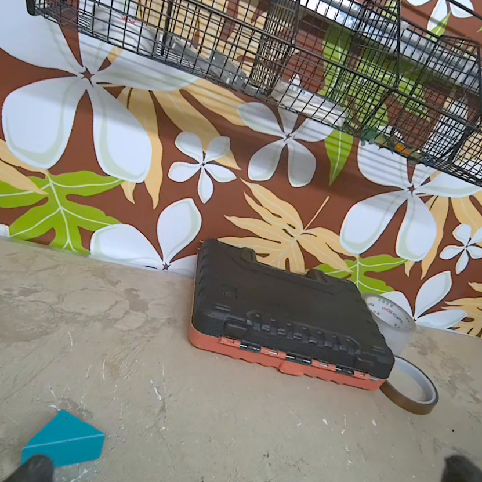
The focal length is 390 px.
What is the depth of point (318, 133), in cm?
57.1
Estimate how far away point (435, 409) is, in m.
0.55
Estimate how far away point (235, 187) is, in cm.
58.8
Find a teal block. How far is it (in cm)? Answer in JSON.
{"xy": [69, 440], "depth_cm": 29.8}
